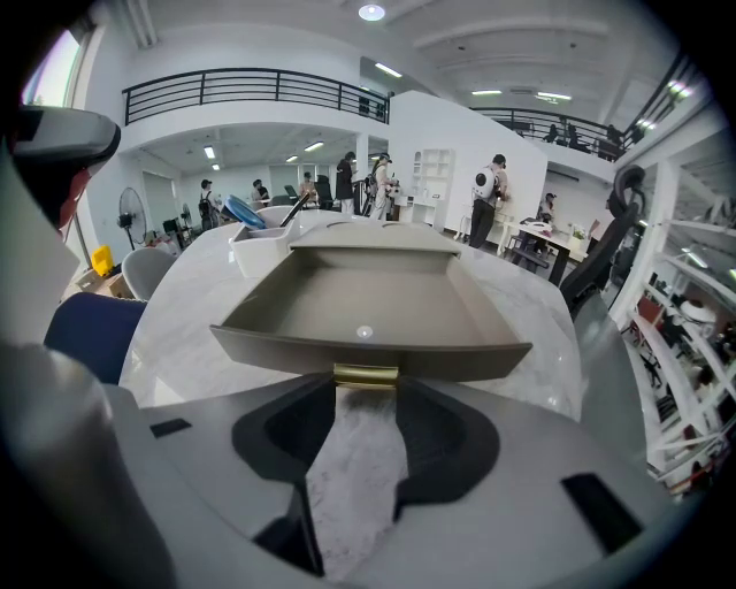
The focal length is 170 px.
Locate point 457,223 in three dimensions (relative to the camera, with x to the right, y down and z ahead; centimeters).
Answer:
(190.8, -145.3, 342.9)

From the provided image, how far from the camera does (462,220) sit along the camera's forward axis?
308.4cm

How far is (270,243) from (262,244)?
0.039 ft

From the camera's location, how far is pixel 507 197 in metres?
2.463

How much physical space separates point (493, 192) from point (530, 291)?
2749mm

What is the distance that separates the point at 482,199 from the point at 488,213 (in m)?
0.232

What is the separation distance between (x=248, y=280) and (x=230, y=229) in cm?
61.7

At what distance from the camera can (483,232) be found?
2390 millimetres

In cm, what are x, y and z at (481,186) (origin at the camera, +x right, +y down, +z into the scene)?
(157.0, -145.8, 198.3)

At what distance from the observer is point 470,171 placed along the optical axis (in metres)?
2.742

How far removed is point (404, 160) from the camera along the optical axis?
3595 mm

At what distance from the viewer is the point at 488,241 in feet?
10.104

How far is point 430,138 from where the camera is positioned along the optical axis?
2.924 m

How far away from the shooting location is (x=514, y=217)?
2522mm

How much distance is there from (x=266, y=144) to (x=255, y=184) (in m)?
1.345

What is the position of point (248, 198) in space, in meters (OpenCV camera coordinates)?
(-4.587, -3.454, 5.281)

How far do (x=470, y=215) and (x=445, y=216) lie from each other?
58.6 centimetres

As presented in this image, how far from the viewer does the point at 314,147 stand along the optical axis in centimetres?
416.9
